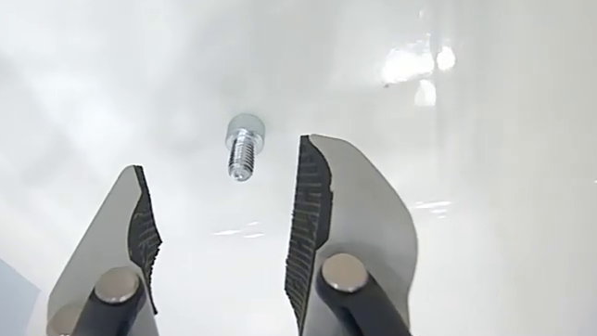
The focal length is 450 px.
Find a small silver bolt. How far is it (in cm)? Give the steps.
Pixel: (246, 130)
Opposite edges: (240, 181), (247, 114)
Span in the image = √((247 - 240)² + (181 - 114)²) = 67 px
Real span ≈ 2.3 cm
Depth = focal length · real span / span in the image = 450 · 2.3 / 67 = 15.4 cm
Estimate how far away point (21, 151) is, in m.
0.170
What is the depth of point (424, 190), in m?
0.161
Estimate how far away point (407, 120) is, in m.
0.139
